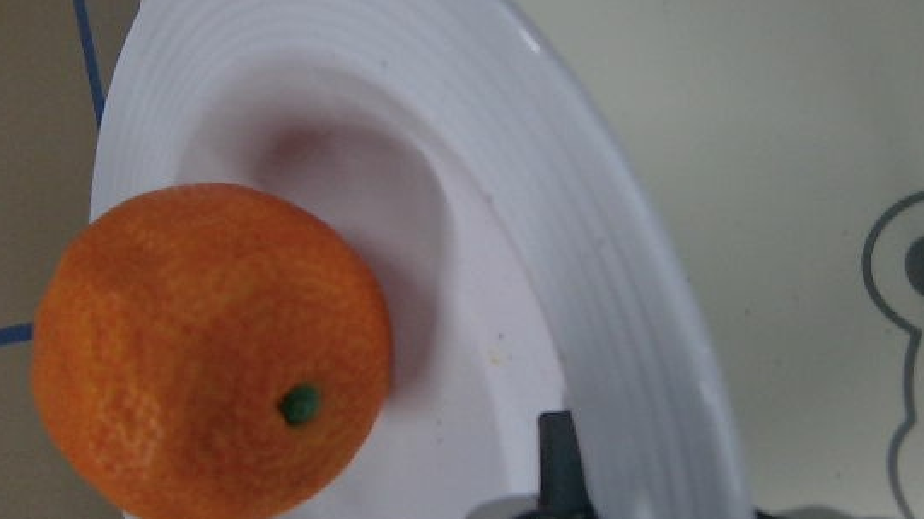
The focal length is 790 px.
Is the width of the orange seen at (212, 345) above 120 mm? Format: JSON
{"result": false}

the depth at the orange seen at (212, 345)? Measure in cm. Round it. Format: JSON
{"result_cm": 14}

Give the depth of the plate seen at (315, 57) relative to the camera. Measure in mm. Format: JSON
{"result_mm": 142}

